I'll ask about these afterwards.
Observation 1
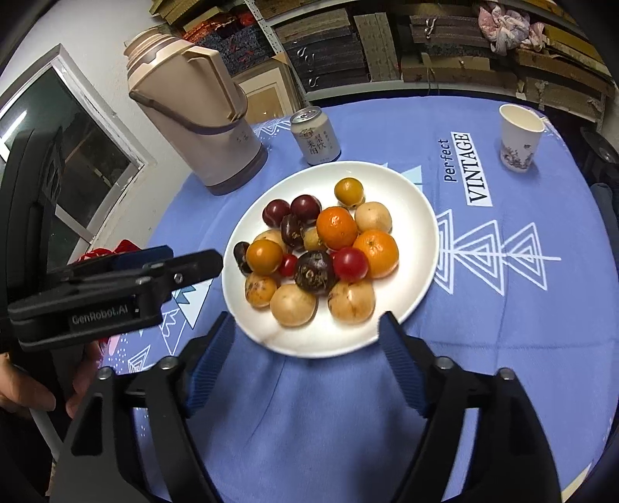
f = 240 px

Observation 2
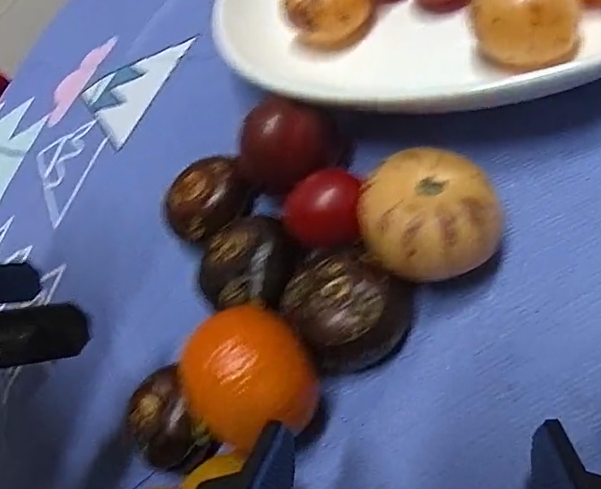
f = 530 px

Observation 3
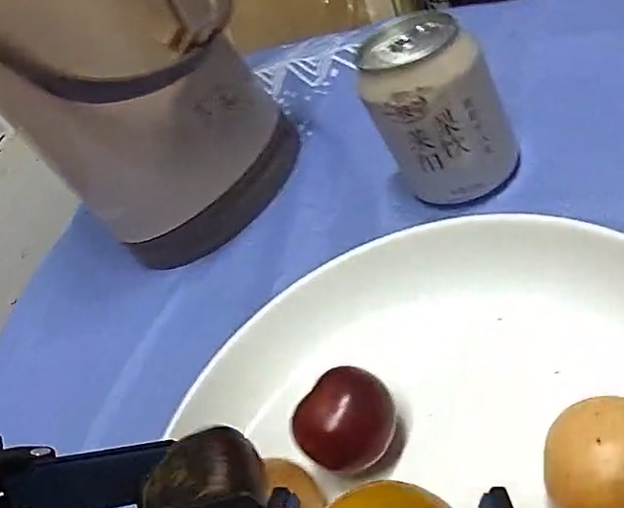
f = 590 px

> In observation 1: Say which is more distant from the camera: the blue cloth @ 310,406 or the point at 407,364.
The blue cloth @ 310,406
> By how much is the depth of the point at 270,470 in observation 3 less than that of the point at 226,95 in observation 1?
0.12 m
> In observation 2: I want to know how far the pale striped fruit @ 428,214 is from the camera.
Around 0.15 m
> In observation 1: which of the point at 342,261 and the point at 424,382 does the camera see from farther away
The point at 342,261
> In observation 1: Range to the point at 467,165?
Around 0.27 m
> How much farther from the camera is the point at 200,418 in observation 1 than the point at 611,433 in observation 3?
0.08 m
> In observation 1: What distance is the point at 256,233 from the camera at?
Around 0.33 m
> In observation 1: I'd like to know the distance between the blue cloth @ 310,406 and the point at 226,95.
Around 0.46 m
